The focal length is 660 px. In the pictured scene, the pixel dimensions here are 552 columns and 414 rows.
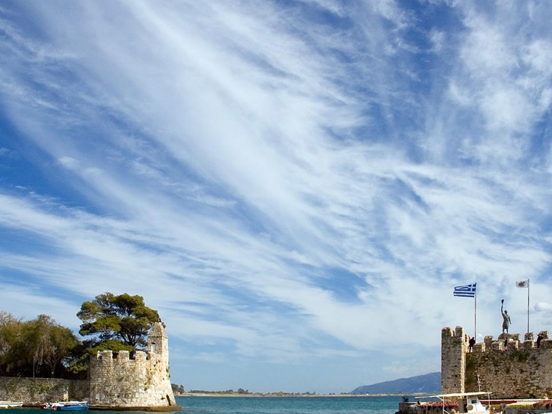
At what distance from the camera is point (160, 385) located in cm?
5381

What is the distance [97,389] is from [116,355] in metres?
3.00

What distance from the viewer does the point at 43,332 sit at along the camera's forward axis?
55.3 metres

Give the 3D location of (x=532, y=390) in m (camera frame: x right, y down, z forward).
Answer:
(14.33, 10.26, 36.49)

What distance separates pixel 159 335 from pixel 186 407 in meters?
23.7

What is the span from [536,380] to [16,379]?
4200 centimetres

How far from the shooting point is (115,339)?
55683 mm

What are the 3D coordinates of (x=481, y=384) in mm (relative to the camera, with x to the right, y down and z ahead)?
(12159, 10515, 38756)

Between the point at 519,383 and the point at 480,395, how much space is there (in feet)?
7.75

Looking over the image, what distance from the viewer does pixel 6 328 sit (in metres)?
58.2

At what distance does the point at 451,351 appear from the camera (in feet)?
129

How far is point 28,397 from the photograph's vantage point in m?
55.5

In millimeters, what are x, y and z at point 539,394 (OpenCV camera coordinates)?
(14606, 10401, 36211)

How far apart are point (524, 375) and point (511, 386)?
123 centimetres

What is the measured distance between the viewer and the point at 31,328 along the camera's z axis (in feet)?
185

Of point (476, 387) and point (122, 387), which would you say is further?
point (122, 387)

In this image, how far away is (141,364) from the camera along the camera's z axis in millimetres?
51945

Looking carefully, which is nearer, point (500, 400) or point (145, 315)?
point (500, 400)

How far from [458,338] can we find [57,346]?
113ft

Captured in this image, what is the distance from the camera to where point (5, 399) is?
55.9 meters

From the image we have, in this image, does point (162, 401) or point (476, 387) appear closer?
point (476, 387)
